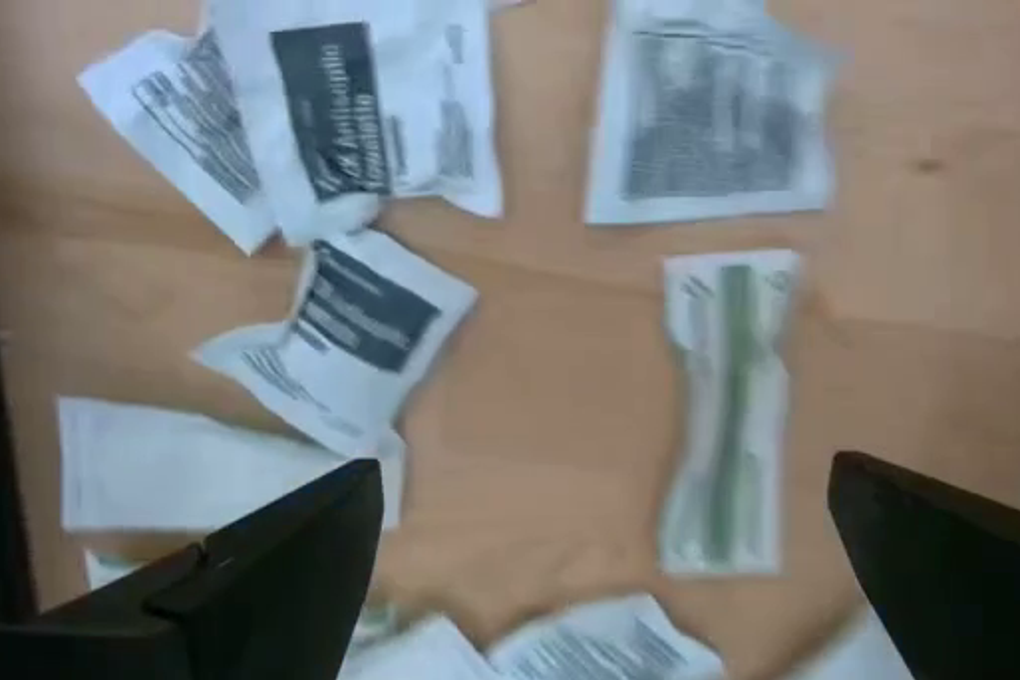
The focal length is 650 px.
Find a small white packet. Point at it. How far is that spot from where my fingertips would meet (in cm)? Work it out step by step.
Where the fingertips would meet: at (602, 477), depth ≈ 11.0 cm
Small white packet: at (605, 649), depth ≈ 18.2 cm
Forward = object depth − fingertip depth = 18.2 − 11.0 = 7.2 cm
Right of the fingertips ≈ 0.8 cm
Down from the fingertips ≈ 6.2 cm
Straight-line distance = √(forward² + right² + down²) = √(7.2² + 0.8² + 6.2²) = 9.5 cm
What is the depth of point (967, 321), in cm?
15.1
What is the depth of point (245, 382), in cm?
15.4
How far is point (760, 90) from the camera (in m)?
0.13
